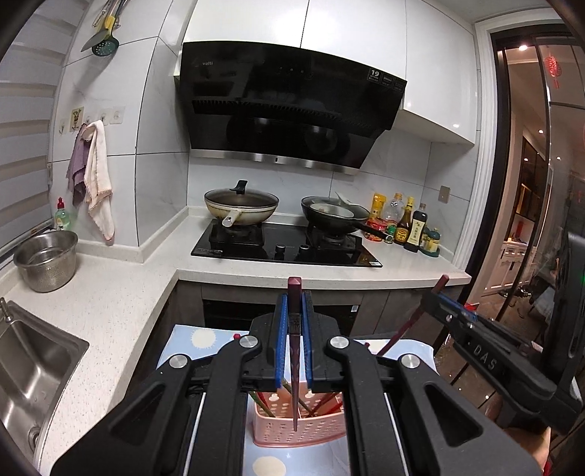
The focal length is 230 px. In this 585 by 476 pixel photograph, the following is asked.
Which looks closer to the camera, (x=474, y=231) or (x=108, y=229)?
(x=108, y=229)

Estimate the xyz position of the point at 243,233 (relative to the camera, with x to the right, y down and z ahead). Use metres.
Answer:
(-0.209, -0.021, 0.965)

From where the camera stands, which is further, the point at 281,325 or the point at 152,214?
the point at 152,214

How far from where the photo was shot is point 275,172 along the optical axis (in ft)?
3.90

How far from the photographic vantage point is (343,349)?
0.07m

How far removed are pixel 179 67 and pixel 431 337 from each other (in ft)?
5.78

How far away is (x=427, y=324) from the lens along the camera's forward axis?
0.98 metres

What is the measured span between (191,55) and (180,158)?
499mm

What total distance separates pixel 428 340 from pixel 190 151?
164.3 centimetres

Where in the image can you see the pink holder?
(299,430)

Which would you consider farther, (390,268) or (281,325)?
(390,268)

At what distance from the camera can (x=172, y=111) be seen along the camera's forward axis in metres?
0.73

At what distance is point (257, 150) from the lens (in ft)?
3.48

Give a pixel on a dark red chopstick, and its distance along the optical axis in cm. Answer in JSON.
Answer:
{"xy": [294, 333], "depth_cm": 11.5}

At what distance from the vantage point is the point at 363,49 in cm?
65.2

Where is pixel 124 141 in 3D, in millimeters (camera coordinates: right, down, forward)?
(-510, -290, 514)

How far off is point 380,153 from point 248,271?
1.02 meters

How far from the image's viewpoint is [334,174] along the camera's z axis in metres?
1.23

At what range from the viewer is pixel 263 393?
28.4 cm
